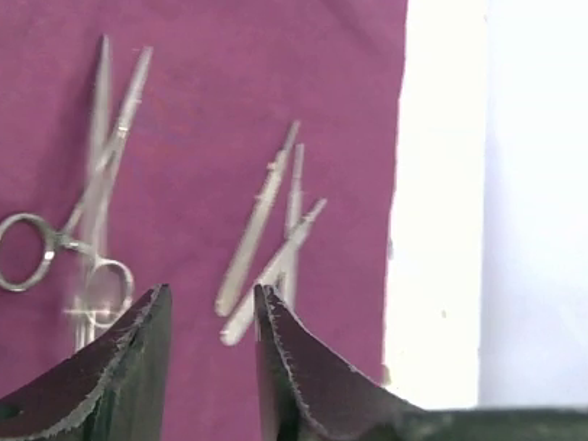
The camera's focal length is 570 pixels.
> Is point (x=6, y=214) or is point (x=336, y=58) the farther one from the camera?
Point (x=336, y=58).
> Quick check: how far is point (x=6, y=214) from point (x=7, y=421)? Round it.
14 centimetres.
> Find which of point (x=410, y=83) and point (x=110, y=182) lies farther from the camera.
Point (x=410, y=83).
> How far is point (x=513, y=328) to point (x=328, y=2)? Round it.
44 centimetres.
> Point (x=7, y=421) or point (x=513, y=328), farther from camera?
Point (x=513, y=328).
